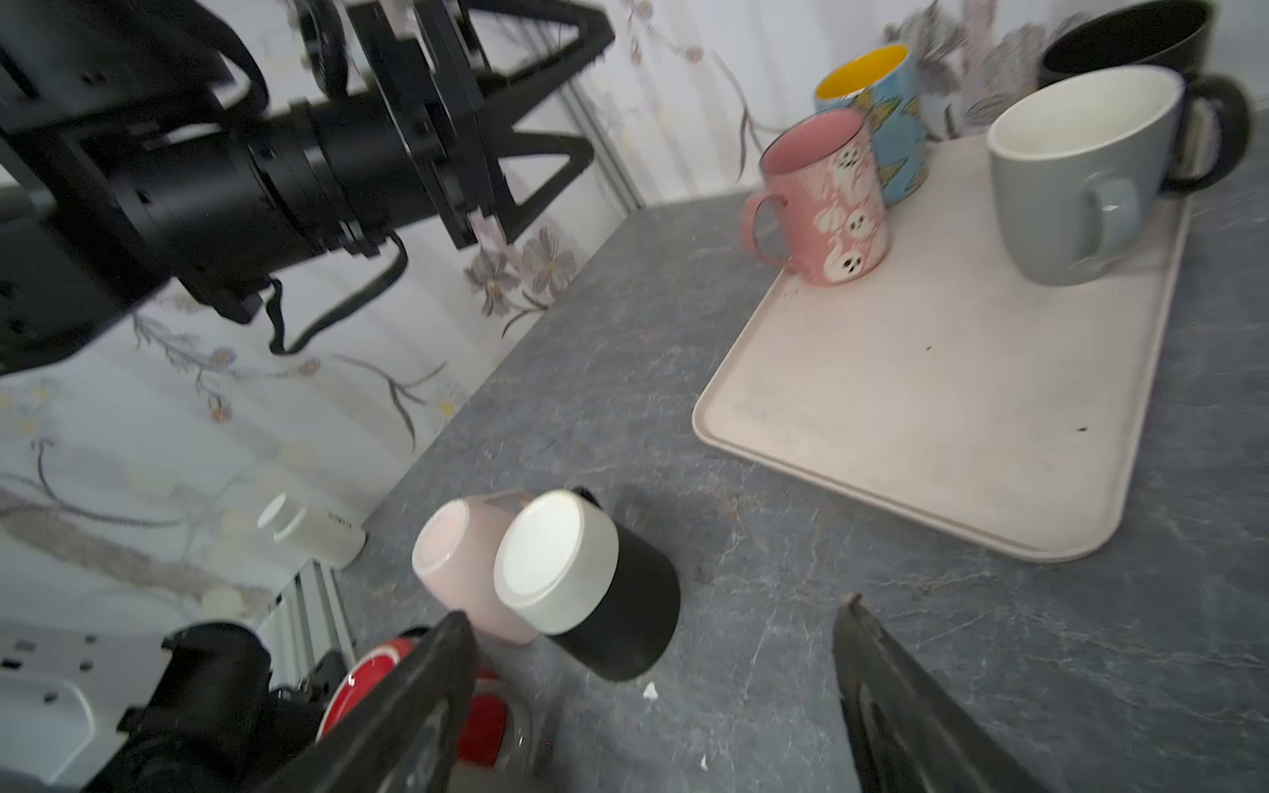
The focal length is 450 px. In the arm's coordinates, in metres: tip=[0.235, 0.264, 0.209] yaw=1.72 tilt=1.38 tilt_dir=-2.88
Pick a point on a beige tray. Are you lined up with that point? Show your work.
Beige tray: at (945, 389)
Spot straight below the gripper: below the picture
Offset right in the picture ≈ 0.126 m
Offset up in the picture ≈ 0.189 m
Picture right, in the arm's axes = (cos(yaw), sin(yaw)) = (cos(1.72), sin(1.72)) = (-0.149, 0.989)
Picture up, in the arm's axes = (-sin(yaw), cos(yaw)) = (-0.989, -0.149)
Move = offset right × picture right + offset up × picture up = 0.126 × (-0.149, 0.989) + 0.189 × (-0.989, -0.149) = (-0.206, 0.096) m
Goal = tip + move = (0.235, 0.264) + (-0.206, 0.096) = (0.029, 0.360) m
Length of the move = √((-0.206)² + 0.096²) = 0.227 m
Lined up (within 0.02 m)? 0.227 ≥ 0.02, so no
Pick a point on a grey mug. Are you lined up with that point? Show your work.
Grey mug: at (1073, 226)
Spot straight below the gripper: below the picture
Offset right in the picture ≈ 0.219 m
Offset up in the picture ≈ 0.220 m
Picture right, in the arm's axes = (cos(yaw), sin(yaw)) = (cos(1.72), sin(1.72)) = (-0.149, 0.989)
Picture up, in the arm's axes = (-sin(yaw), cos(yaw)) = (-0.989, -0.149)
Move = offset right × picture right + offset up × picture up = 0.219 × (-0.149, 0.989) + 0.220 × (-0.989, -0.149) = (-0.250, 0.184) m
Goal = tip + move = (0.235, 0.264) + (-0.250, 0.184) = (-0.015, 0.448) m
Length of the move = √((-0.250)² + 0.184²) = 0.310 m
Lined up (within 0.02 m)? 0.310 ≥ 0.02, so no
